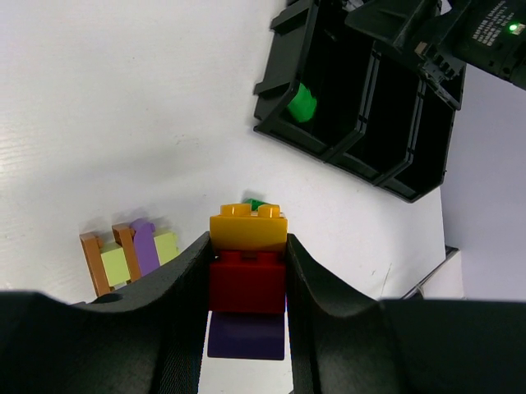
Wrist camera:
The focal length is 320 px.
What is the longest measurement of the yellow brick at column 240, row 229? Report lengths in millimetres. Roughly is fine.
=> 31
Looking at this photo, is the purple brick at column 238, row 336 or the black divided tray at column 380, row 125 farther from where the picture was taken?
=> black divided tray
